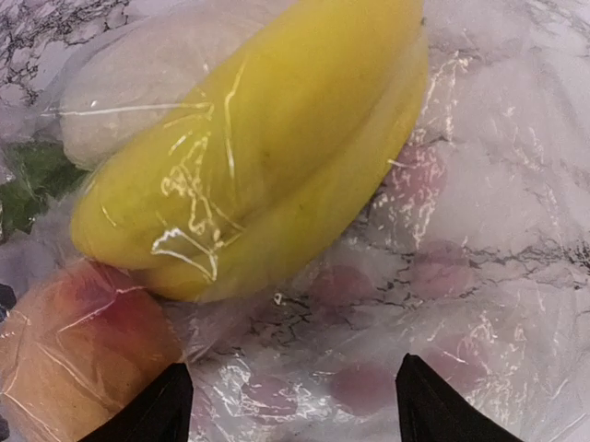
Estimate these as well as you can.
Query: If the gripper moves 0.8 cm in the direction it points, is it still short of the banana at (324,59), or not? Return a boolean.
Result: true
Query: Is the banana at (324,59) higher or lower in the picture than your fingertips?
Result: higher
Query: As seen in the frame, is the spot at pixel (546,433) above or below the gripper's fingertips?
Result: below
